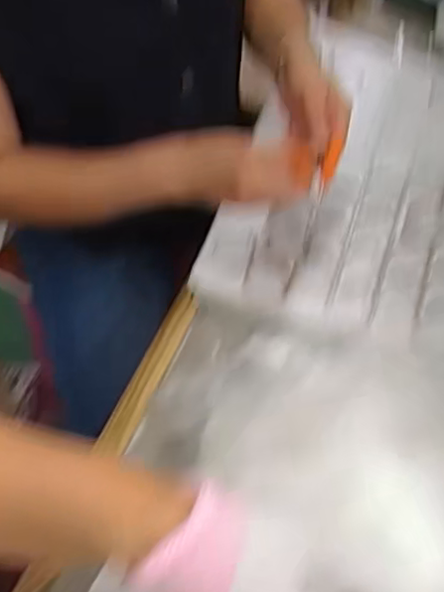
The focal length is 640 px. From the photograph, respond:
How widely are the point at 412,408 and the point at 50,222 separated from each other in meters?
0.427

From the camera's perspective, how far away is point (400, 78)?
0.882 metres

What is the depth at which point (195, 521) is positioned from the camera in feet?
0.893

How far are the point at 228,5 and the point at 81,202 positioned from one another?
315 mm

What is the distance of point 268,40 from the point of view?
0.798m

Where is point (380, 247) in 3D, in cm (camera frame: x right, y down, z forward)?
(18.6, -5.6, 74.5)

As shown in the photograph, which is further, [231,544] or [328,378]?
[328,378]

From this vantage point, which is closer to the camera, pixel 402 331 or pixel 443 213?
pixel 402 331

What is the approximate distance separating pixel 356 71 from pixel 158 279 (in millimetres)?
400

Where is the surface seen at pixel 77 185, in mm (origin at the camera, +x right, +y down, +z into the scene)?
(-147, -113, 673)

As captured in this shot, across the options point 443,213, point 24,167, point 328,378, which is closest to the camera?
point 328,378

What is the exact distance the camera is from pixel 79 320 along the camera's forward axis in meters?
0.919

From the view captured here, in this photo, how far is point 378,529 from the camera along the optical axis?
1.728 feet

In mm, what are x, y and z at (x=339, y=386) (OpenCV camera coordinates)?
(105, 81, 568)

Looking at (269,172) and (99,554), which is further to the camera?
(269,172)

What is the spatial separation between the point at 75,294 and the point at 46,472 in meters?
0.637

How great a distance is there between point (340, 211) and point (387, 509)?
14.18 inches

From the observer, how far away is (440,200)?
772mm

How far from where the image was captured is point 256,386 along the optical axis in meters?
0.569

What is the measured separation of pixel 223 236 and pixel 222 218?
0.022m

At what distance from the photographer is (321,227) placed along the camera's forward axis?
0.737 meters

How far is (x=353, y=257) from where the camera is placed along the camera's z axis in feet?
2.435

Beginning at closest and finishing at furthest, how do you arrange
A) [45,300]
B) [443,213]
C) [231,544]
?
[231,544]
[443,213]
[45,300]
